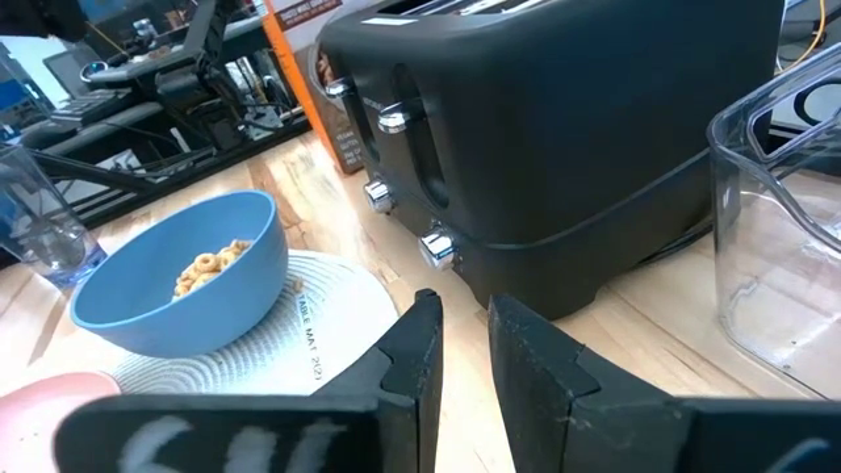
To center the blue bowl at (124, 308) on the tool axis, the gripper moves 23.5 centimeters left and 10.5 centimeters down.
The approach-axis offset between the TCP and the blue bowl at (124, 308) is 18.3 centimeters.
